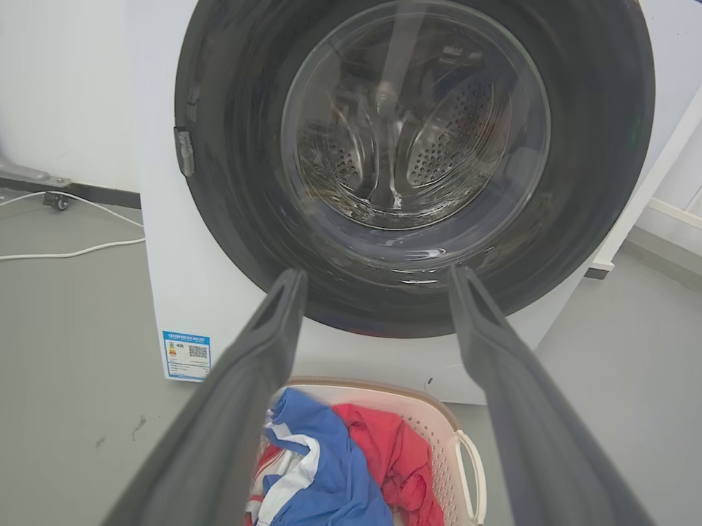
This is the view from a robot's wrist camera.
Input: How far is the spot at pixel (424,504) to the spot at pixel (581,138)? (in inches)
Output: 19.5 inches
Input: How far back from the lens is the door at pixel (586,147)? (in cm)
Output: 35.3 centimeters
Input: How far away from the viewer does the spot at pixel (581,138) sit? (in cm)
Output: 35.0 centimeters
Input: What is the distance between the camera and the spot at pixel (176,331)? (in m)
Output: 0.571 meters
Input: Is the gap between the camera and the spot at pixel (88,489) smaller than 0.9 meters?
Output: yes
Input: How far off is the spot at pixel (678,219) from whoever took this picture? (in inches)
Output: 59.4 inches
